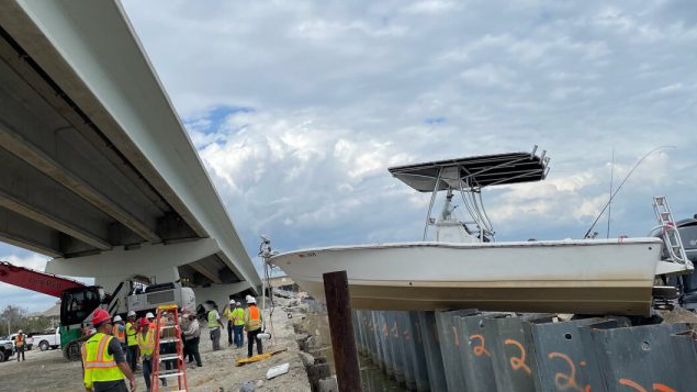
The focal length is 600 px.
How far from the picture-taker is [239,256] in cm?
3710

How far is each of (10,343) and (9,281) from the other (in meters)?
15.2

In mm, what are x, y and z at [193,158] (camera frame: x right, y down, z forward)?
(-4728, -1139, 18200)

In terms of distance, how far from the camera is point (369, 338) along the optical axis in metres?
21.2

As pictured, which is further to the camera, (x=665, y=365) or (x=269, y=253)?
(x=269, y=253)

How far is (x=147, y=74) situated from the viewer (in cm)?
1215

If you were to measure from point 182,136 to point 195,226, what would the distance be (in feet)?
24.3

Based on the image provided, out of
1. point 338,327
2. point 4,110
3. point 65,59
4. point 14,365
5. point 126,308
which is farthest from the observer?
point 14,365

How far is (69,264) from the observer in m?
25.6

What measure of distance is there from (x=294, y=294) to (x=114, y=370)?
68732 mm

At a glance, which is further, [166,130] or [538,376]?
[166,130]

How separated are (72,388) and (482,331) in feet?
39.0

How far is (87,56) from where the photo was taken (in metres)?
9.97

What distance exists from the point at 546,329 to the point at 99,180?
13719 mm

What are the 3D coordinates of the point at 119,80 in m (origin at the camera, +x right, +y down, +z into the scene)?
(-4.54, -2.28, 11.71)

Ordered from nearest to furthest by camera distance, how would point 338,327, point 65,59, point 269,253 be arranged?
point 338,327 → point 65,59 → point 269,253

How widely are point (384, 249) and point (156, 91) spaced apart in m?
6.44

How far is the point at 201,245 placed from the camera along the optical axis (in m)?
25.3

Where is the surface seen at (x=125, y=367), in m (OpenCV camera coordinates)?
(-2.70, 2.07, 7.23)

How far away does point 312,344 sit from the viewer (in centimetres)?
1659

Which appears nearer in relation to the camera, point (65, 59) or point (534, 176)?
point (65, 59)

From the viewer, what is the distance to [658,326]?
5986 millimetres

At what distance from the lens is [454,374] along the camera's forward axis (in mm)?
10748
